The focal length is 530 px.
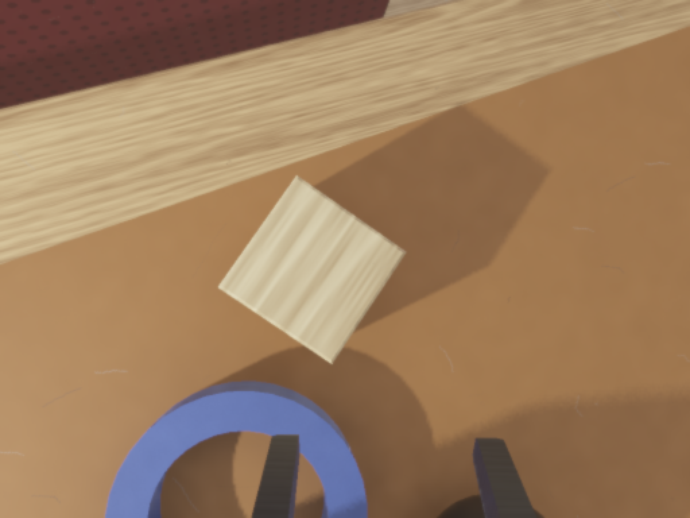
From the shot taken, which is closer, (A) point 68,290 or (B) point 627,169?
(A) point 68,290

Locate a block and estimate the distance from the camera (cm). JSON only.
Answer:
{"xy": [313, 270], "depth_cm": 20.6}

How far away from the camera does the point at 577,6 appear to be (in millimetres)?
282

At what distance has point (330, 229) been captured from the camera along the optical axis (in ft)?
0.68

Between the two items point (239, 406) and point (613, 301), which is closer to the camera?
point (239, 406)

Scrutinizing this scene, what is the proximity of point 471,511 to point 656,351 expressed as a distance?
135 millimetres

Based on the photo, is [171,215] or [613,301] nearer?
[171,215]

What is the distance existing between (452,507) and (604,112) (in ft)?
0.69

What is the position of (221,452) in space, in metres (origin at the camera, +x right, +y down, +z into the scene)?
(-0.058, 0.091, 0.249)

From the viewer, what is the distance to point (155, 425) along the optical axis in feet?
0.73

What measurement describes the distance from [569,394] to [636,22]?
20.1cm

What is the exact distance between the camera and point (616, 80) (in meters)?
0.28

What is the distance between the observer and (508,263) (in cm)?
27.0

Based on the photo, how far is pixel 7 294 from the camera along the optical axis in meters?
0.24

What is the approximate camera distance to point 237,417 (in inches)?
8.96

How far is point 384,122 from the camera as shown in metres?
0.27

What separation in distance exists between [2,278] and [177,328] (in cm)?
8.1

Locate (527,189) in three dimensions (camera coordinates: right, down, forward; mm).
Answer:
(94, -36, 273)
